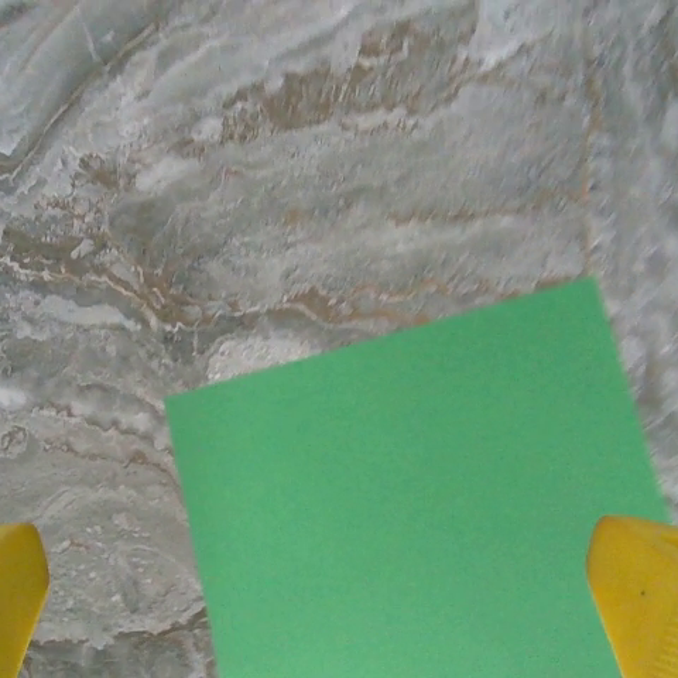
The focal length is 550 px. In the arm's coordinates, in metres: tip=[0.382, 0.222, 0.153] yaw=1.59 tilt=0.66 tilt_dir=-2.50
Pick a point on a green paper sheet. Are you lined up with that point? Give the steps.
Green paper sheet: at (397, 493)
Going straight down, the gripper lands at: (461, 452)
Error right in the picture ≈ -0.025 m
Error up in the picture ≈ -0.018 m
Picture right, in the arm's axes = (cos(yaw), sin(yaw)) = (cos(1.59), sin(1.59)) = (-0.019, 1.000)
Picture up, in the arm's axes = (-sin(yaw), cos(yaw)) = (-1.000, -0.019)
Move = error right × picture right + error up × picture up = -0.025 × (-0.019, 1.000) + (-0.018) × (-1.000, -0.019) = (0.018, -0.025) m
Goal = tip + move = (0.382, 0.222) + (0.018, -0.025) = (0.400, 0.197) m
Length of the move = √(0.018² + (-0.025)²) = 0.031 m
Lined up (within 0.02 m)? 0.031 ≥ 0.02, so no
